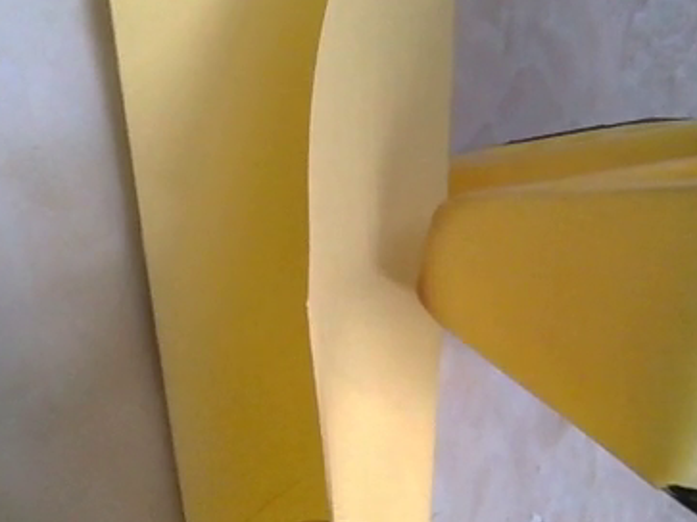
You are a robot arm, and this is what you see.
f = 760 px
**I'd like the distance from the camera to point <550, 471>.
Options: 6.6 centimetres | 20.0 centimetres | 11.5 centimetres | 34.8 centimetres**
20.0 centimetres

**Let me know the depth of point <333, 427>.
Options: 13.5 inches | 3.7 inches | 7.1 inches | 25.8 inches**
3.7 inches

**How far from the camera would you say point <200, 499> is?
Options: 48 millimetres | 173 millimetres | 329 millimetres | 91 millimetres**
91 millimetres

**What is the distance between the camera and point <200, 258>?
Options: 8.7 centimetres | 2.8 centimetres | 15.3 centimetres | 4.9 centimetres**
8.7 centimetres

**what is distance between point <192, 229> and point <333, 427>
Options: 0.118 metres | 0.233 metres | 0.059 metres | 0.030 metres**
0.030 metres

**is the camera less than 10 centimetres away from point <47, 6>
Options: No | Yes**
Yes

